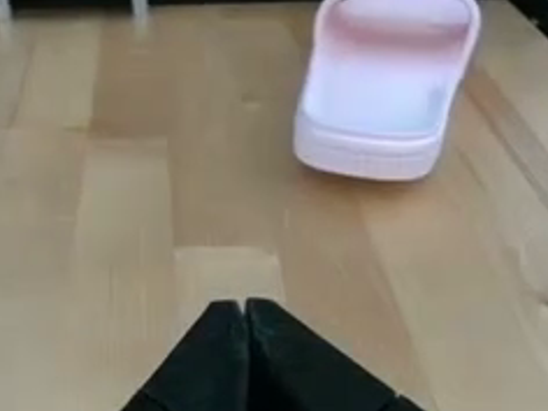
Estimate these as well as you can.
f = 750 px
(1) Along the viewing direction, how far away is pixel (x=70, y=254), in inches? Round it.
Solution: I'd estimate 14 in.
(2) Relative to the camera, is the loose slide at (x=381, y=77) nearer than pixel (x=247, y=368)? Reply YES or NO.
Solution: NO
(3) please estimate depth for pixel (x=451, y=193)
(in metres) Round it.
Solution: Somewhere near 0.40 m.
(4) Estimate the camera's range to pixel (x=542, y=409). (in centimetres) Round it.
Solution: Roughly 29 cm from the viewpoint.
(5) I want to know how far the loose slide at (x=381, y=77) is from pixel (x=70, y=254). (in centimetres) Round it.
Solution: They're about 21 cm apart.
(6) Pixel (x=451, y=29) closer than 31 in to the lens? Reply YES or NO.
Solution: YES
